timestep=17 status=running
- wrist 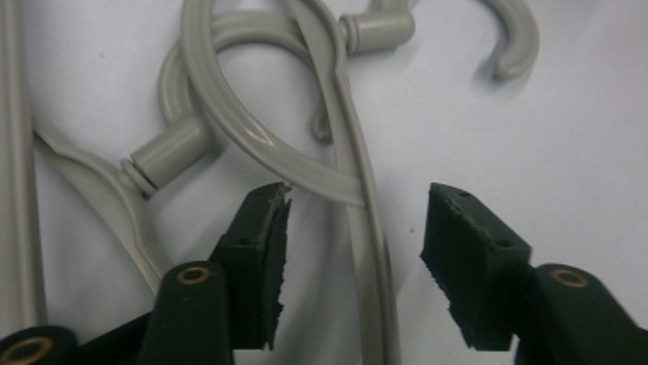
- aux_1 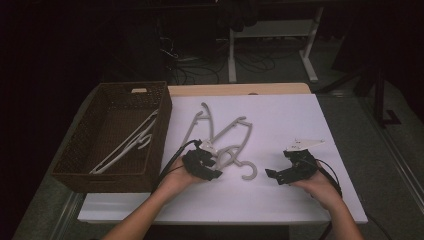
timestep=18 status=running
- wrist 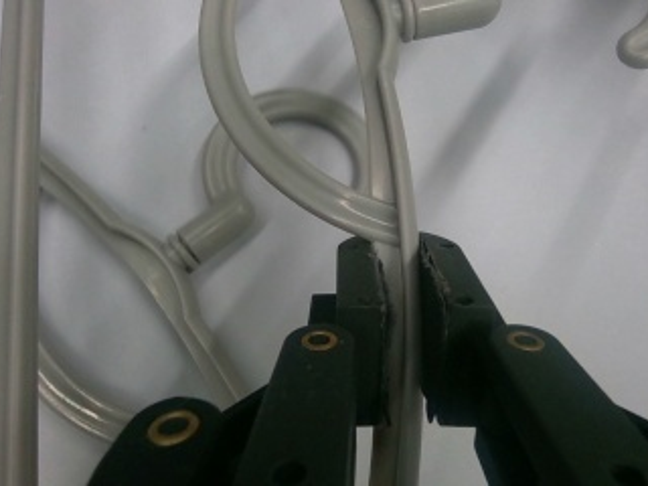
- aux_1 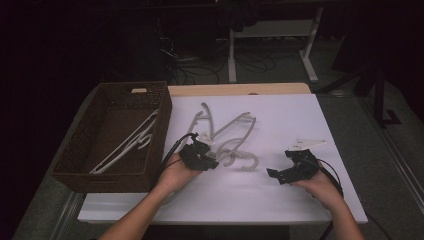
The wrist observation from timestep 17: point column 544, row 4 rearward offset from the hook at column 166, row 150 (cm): 4.5
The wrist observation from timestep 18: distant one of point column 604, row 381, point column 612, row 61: point column 612, row 61
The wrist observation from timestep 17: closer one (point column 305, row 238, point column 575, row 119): point column 305, row 238
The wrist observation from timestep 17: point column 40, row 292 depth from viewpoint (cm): 9.5
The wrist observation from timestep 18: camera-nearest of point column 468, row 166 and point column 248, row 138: point column 248, row 138
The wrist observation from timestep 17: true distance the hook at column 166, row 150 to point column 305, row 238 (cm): 5.1
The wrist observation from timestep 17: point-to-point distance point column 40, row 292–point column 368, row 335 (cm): 8.8
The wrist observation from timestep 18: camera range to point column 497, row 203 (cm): 16.5
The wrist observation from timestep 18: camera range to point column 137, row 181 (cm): 16.2
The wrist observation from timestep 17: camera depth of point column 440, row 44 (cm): 14.8
